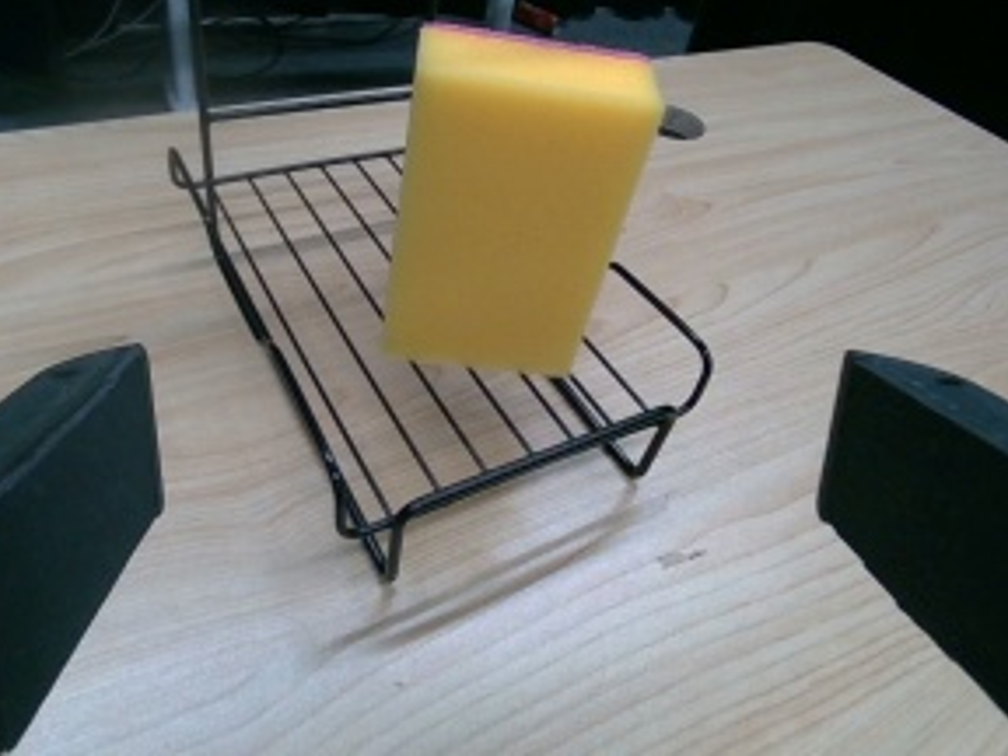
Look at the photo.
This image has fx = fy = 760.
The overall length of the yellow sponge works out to 10.8 cm.
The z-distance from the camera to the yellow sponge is 20.9 cm.
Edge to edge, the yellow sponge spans 6.5 cm.
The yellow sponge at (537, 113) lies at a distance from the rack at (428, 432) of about 13.7 cm.
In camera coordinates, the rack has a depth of 29.9 cm.
